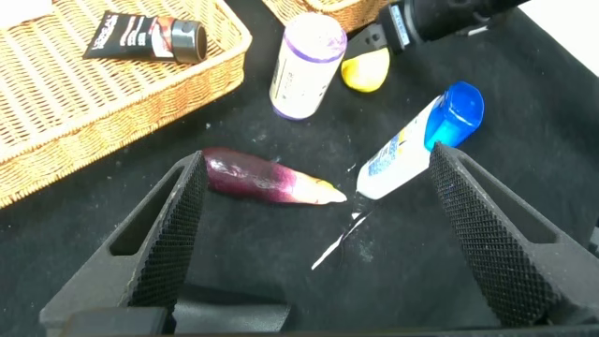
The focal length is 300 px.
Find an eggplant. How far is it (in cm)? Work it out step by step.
Position in the image: (244, 176)
Edges: (267, 200), (277, 164)
Size in pixels = √((277 − 267)² + (200 − 164)²) = 37 px
Physical size ≈ 3.9 cm
Depth = focal length × physical size ÷ size in pixels = 300 × 3.9 ÷ 37 = 31.6 cm
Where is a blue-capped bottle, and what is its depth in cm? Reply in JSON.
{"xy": [447, 121], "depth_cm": 23.2}
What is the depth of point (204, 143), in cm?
34.6
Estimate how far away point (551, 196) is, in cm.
44.0
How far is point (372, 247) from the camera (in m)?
0.343
